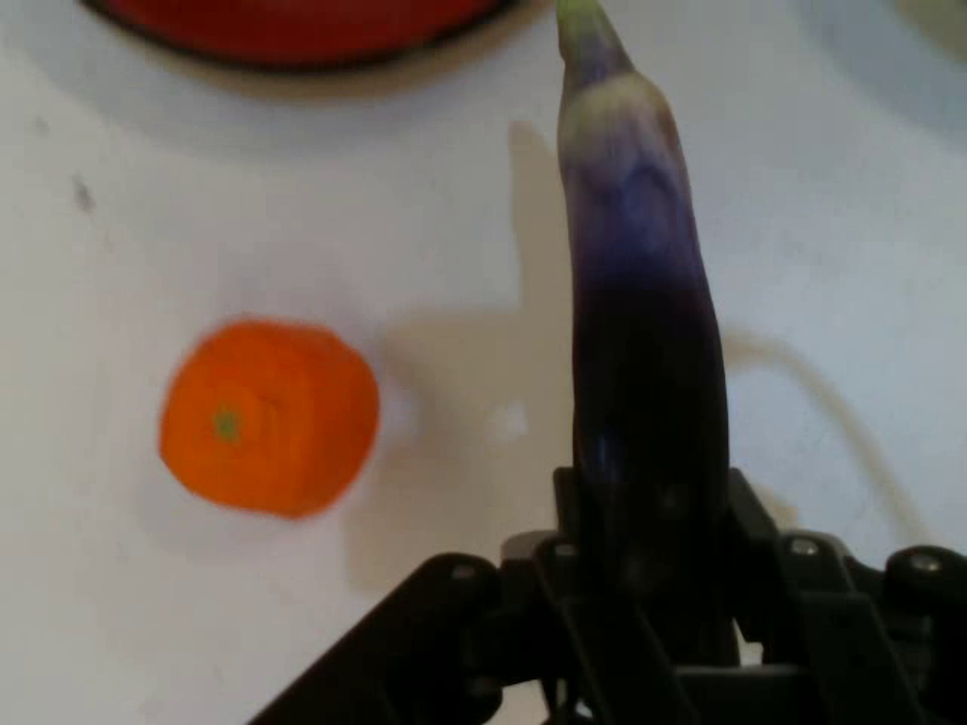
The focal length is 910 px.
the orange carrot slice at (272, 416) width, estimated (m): 0.067
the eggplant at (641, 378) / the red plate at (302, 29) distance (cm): 19.9
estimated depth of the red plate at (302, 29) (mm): 294
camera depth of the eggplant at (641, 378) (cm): 15.1
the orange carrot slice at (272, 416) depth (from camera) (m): 0.263
